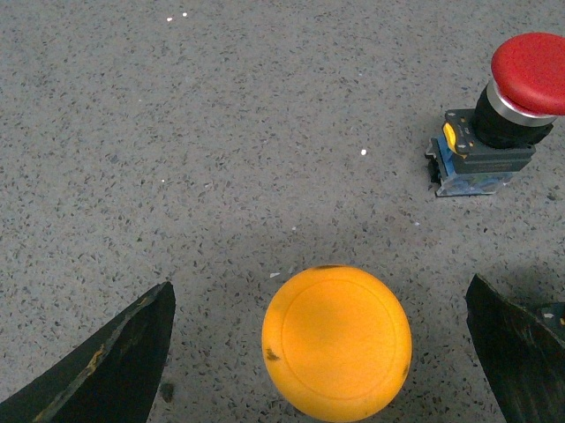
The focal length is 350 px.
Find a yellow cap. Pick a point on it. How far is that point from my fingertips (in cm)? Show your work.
Where the fingertips would meet: pixel (313, 290), depth ≈ 10.2 cm
Yellow cap: pixel (338, 339), depth ≈ 8.6 cm
Ahead = object depth − fingertip depth = 8.6 − 10.2 = -1.6 cm
Right of the fingertips ≈ 0.5 cm
Down from the fingertips ≈ 0.9 cm
Distance = √(ahead² + right² + down²) = √((-1.6)² + 0.5² + 0.9²) = 1.9 cm
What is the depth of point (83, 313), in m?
0.164
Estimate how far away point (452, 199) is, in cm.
18.9
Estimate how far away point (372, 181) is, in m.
0.194
